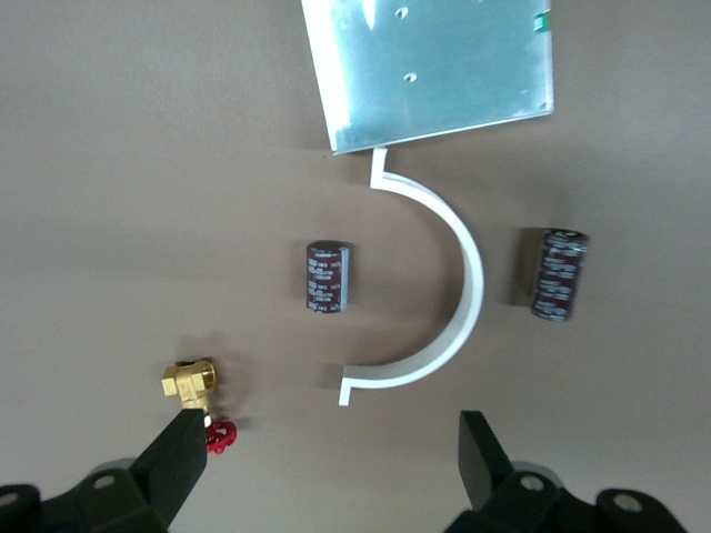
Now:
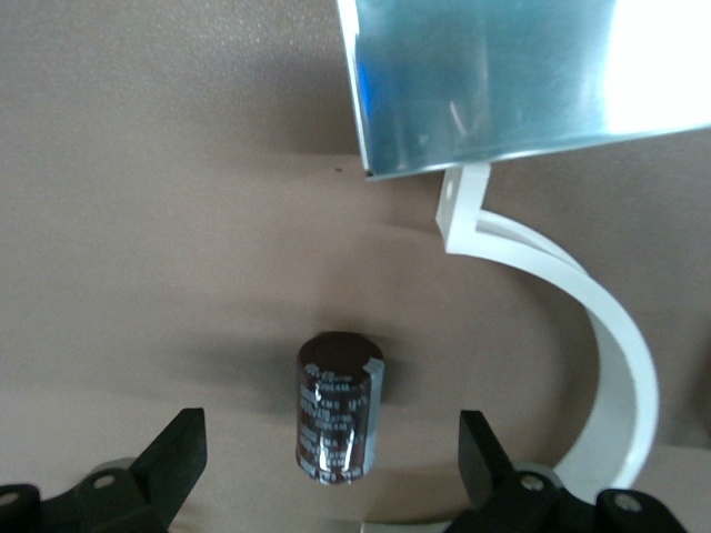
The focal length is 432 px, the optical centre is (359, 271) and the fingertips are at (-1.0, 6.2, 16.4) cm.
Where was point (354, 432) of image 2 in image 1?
[335, 281]
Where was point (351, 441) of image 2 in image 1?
[333, 287]
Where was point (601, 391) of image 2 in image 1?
[464, 268]
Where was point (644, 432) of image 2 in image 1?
[477, 298]
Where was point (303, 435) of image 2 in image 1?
[310, 287]
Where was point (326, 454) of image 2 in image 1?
[321, 294]
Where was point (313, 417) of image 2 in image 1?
[314, 274]
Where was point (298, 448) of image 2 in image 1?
[307, 297]
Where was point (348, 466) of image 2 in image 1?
[332, 302]
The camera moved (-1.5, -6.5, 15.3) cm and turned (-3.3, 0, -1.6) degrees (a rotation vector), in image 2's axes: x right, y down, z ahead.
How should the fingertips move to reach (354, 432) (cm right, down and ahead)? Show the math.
Match in image 1: (335, 281)
Lens distortion: small
With the camera's turn undone = (335, 281) rotated by (3.3, 0, 1.6) degrees = (335, 255)
Disparity in y = 255 - 432 = -177 px
Pixels from centre = 255 - 271 = -16 px
Depth = (focal length * move down - pixels from centre * move ahead) / disparity = (432 * (-6.5) - (-16) * 15.3) / (-177) = (-2808 - (-244.8)) / (-177) = -2563.2 / (-177) = 14.5 cm
Right of the camera = (x - centre x) * depth / focal length = (354 - 359) * 14.5 / 432 = -0.2 cm
Down from the camera = (y - centre y) * depth / focal length = (432 - 271) * 14.5 / 432 = 5.4 cm
From the fingertips = (right, down, depth) - fingertips = (-0.2, 5.4, 14.5) - (-1.0, 6.2, 16.4) = (0.8, -0.8, -1.9) cm
Between the fingers? yes
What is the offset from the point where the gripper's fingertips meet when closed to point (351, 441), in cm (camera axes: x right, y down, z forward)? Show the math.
Match in image 1: (333, 287)
Lens distortion: small
With the camera's turn undone = (333, 287) rotated by (3.3, 0, 1.6) degrees = (333, 261)
Disparity in y = 261 - 441 = -180 px
Pixels from centre = 261 - 271 = -10 px
Depth = (focal length * move down - pixels from centre * move ahead) / disparity = (432 * (-6.5) - (-10) * 15.3) / (-180) = (-2808 - (-153)) / (-180) = -2655 / (-180) = 14.8 cm
Right of the camera = (x - centre x) * depth / focal length = (351 - 359) * 14.8 / 432 = -0.3 cm
Down from the camera = (y - centre y) * depth / focal length = (441 - 271) * 14.8 / 432 = 5.8 cm
From the fingertips = (right, down, depth) - fingertips = (-0.3, 5.8, 14.8) - (-1.0, 6.2, 16.4) = (0.7, -0.4, -1.6) cm
Between the fingers? yes
